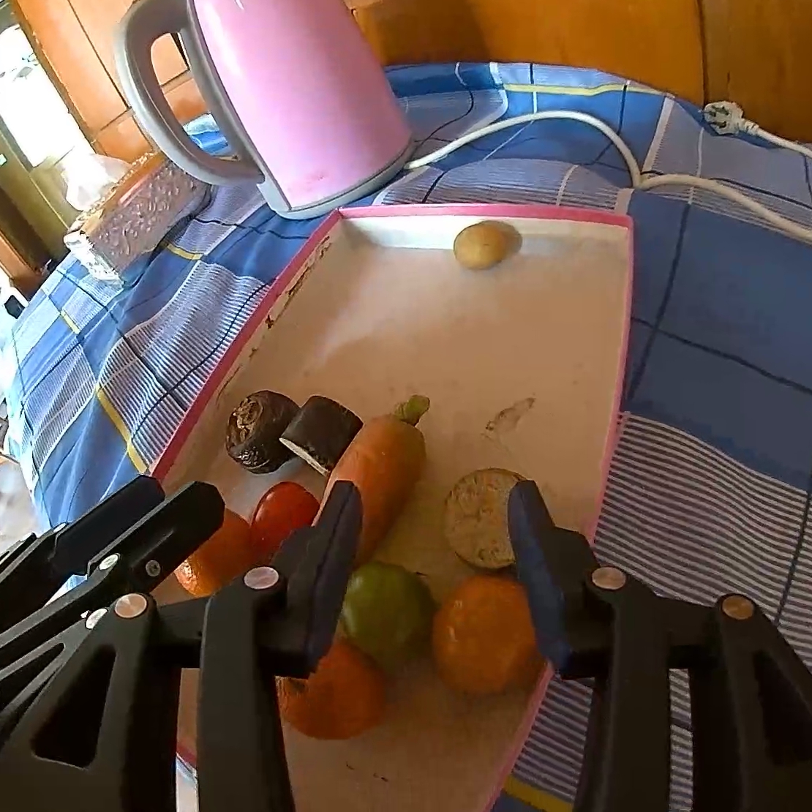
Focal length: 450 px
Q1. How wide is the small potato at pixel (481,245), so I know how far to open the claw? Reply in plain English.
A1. 2.6 centimeters

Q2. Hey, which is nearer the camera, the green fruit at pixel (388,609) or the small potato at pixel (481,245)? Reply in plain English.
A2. That would be the green fruit.

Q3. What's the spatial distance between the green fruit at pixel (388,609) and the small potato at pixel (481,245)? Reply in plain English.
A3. Straight line: 18.6 centimeters.

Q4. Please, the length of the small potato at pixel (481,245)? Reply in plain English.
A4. I'd put the small potato at pixel (481,245) at 3.6 centimeters.

